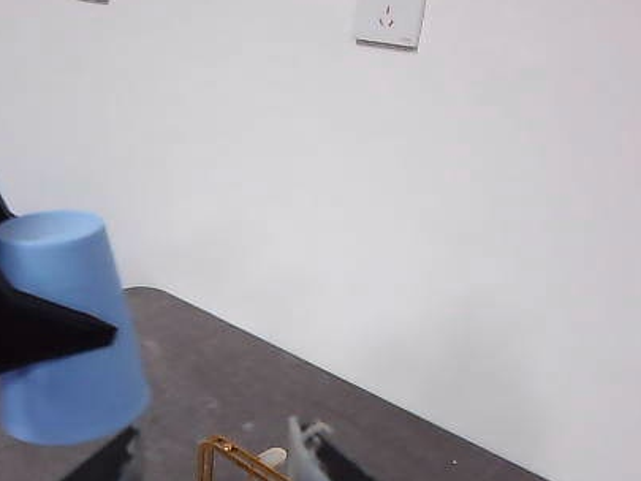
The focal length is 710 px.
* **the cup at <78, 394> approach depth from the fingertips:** 20.4 cm
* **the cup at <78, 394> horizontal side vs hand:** left
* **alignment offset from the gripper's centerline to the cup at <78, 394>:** 7.6 cm to the left, then 9.9 cm down
